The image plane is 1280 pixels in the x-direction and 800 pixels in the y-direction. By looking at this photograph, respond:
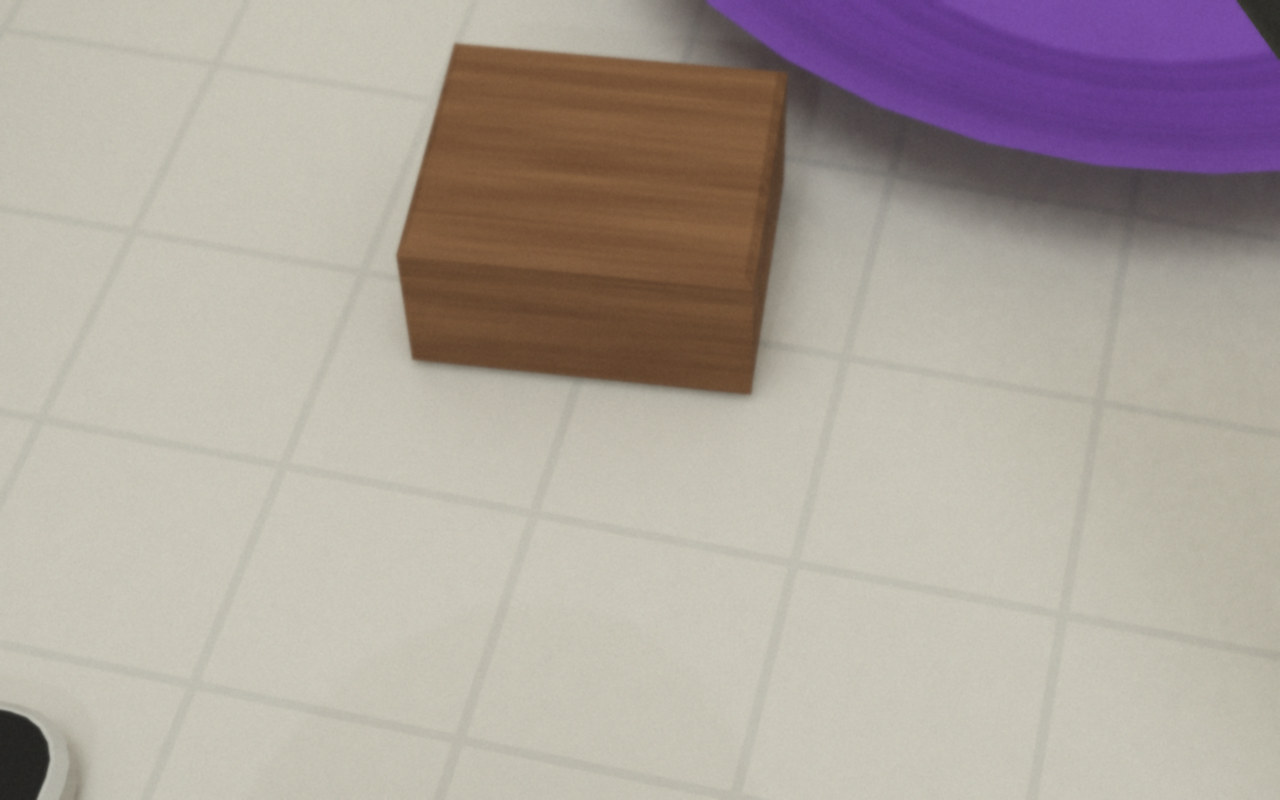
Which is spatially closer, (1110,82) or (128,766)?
(128,766)

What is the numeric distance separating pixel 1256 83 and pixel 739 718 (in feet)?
0.429

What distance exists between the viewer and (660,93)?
351 mm

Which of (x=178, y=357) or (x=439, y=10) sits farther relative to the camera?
(x=439, y=10)

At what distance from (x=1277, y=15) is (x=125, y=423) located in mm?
178

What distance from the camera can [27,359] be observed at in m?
0.356

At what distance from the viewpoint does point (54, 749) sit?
1.011 feet

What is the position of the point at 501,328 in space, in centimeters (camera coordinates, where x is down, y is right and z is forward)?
(-1.0, -1.9, 34.4)

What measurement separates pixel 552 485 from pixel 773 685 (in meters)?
0.043

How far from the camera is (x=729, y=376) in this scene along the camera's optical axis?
1.133ft

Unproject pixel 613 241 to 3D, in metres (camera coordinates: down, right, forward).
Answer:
(-0.021, -0.004, 0.334)

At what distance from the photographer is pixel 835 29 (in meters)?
0.370

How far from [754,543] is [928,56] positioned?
0.084m

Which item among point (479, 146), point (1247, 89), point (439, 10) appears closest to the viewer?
point (479, 146)

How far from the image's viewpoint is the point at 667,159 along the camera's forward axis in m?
0.343

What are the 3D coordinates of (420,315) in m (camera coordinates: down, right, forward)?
(-0.012, -0.030, 0.345)

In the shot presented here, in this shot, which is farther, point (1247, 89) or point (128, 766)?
point (1247, 89)

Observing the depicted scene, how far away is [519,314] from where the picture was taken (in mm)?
341

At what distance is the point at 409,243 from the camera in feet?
1.098

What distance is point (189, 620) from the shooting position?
329mm

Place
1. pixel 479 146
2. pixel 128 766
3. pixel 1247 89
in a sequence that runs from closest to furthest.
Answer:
1. pixel 128 766
2. pixel 479 146
3. pixel 1247 89

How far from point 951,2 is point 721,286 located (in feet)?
0.282

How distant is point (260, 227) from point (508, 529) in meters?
0.068
